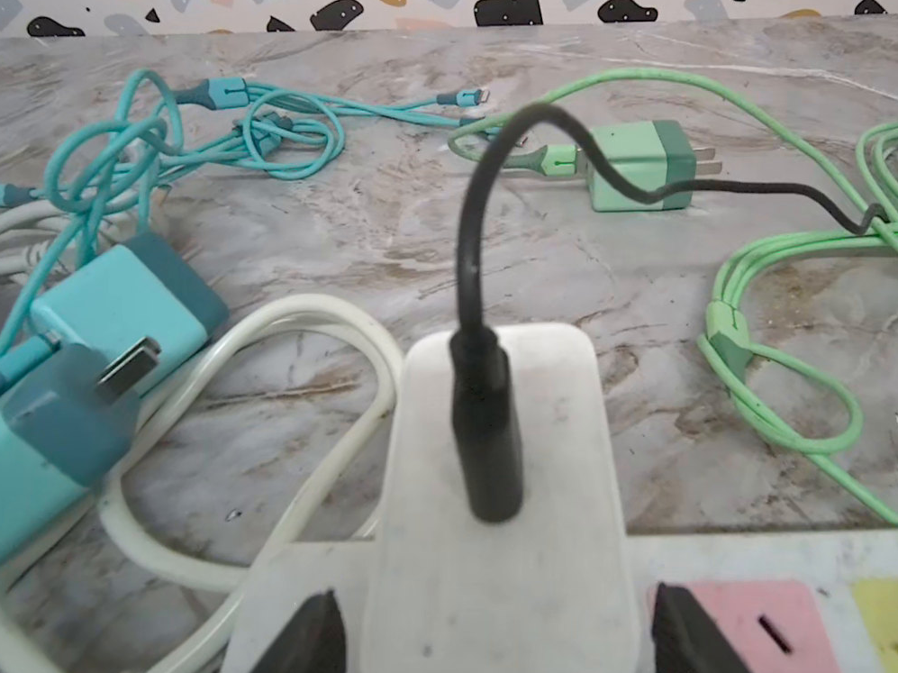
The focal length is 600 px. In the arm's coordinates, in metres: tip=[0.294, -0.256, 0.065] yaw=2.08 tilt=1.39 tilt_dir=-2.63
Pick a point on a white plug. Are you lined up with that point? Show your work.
White plug: pixel (537, 560)
Where the gripper would land if lowered vertically: (503, 620)
Offset right in the picture ≈ 0.003 m
Offset up in the picture ≈ -0.007 m, after correcting for the viewing angle (in raw pixels, the point is above the landing spot)
Picture right, in the arm's axes = (cos(yaw), sin(yaw)) = (cos(2.08), sin(2.08)) = (-0.487, 0.873)
Picture up, in the arm's axes = (-sin(yaw), cos(yaw)) = (-0.873, -0.487)
Move = offset right × picture right + offset up × picture up = 0.003 × (-0.487, 0.873) + (-0.007) × (-0.873, -0.487) = (0.005, 0.006) m
Goal = tip + move = (0.294, -0.256) + (0.005, 0.006) = (0.299, -0.250) m
Length of the move = √(0.005² + 0.006²) = 0.008 m
Lined up (within 0.02 m)? 0.008 < 0.02, so yes
